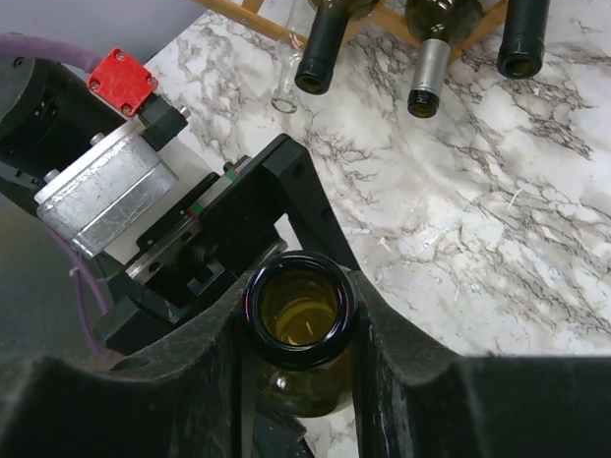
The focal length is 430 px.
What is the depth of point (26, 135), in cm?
18.6
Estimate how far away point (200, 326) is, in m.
0.094
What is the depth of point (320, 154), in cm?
50.3
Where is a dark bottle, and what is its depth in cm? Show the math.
Pixel: (524, 28)
Opposite edges: (504, 29), (544, 33)
Span in pixels = sqrt((544 - 504)**2 + (33 - 29)**2) = 40 px
Physical span ~ 2.6 cm
Depth = focal length * physical span / span in pixels = 430 * 2.6 / 40 = 27.9 cm
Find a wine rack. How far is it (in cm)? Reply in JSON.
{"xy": [241, 13], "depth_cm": 48.3}
